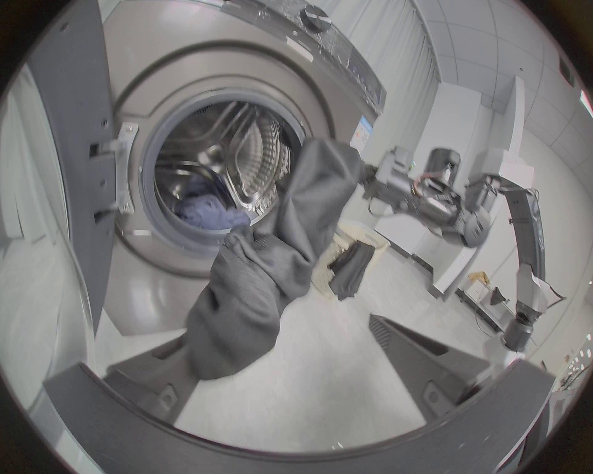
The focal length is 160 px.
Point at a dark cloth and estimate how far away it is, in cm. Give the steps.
Location: (351, 270)
Edge pixels: (331, 262), (363, 276)
Size in pixels = √((363 - 331)² + (276 - 262)²) = 35 px
Actual size ≈ 14.8 cm
Distance from the camera = focal length × actual size / size in pixels = 160 × 14.8 / 35 = 67.7 cm
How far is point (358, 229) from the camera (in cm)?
100.5
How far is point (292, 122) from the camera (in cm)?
24.8
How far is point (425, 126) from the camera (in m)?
1.665
